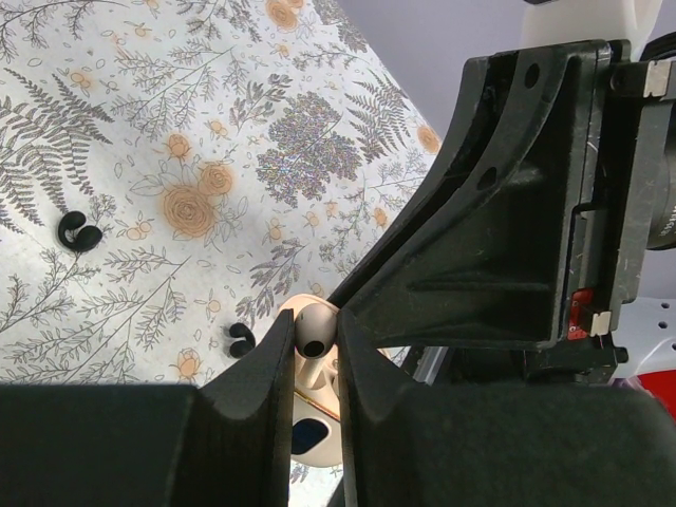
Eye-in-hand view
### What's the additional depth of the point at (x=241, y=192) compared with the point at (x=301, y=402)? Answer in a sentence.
Behind the point at (x=301, y=402), at a greater camera distance, sits the point at (x=241, y=192), by 23.6 centimetres.

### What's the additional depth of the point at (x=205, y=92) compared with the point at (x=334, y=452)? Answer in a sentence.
Behind the point at (x=334, y=452), at a greater camera distance, sits the point at (x=205, y=92), by 24.1 centimetres.

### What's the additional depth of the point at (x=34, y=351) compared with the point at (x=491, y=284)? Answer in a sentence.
Behind the point at (x=491, y=284), at a greater camera distance, sits the point at (x=34, y=351), by 9.5 centimetres.

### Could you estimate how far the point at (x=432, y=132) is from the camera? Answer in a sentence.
In camera coordinates, the point at (x=432, y=132) has a depth of 61.9 centimetres.

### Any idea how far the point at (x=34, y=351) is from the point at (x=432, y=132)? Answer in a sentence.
The direct distance between the point at (x=34, y=351) and the point at (x=432, y=132) works out to 52.2 centimetres.

